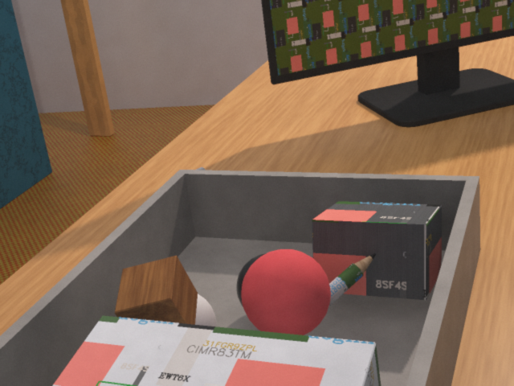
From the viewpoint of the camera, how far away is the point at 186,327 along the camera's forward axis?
0.54m

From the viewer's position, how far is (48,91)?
146.87 inches

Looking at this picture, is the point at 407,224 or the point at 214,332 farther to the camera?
the point at 407,224

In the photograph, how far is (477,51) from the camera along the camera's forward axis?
4.547 feet

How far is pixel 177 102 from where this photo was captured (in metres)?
3.61

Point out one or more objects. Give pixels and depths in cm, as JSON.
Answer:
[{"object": "box", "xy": [386, 236], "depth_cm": 64.6}]

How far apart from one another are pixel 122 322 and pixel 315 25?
0.63m

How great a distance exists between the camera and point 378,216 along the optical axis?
26.32 inches

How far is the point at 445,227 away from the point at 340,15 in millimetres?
432

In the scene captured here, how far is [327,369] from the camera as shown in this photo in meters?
0.48

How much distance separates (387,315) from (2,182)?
90.70 inches

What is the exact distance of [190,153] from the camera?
1091mm

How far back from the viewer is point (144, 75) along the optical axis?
358.9 cm

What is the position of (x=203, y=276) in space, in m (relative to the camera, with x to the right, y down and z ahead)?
(-0.051, 0.079, 0.767)

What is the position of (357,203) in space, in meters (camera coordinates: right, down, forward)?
(0.091, 0.010, 0.726)

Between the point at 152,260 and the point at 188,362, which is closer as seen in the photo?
the point at 188,362

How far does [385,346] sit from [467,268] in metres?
0.10

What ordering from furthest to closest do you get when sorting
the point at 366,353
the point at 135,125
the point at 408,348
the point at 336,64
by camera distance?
the point at 135,125 → the point at 336,64 → the point at 408,348 → the point at 366,353
